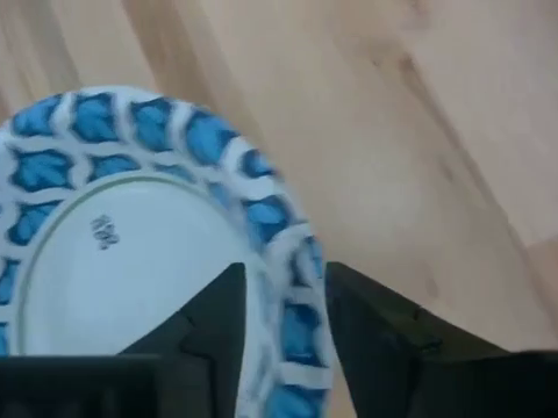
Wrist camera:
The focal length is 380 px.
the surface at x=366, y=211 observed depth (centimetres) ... 20.0
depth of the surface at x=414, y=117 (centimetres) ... 20.2
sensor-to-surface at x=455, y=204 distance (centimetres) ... 19.5
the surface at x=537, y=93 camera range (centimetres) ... 19.6
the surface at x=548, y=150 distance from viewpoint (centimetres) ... 19.3
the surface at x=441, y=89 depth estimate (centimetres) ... 20.2
